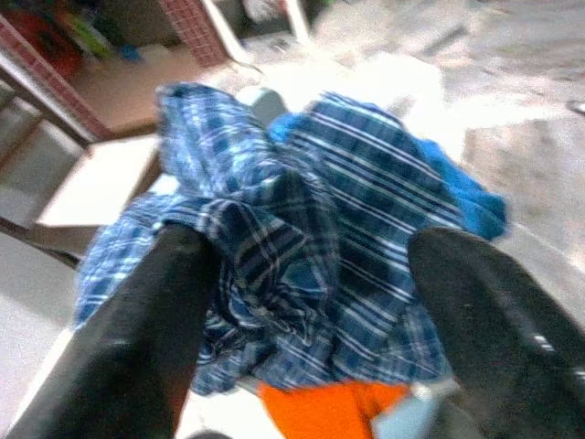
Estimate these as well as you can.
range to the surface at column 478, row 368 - 7 cm
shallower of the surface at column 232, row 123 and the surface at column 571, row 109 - the surface at column 232, row 123
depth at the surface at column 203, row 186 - 14 cm
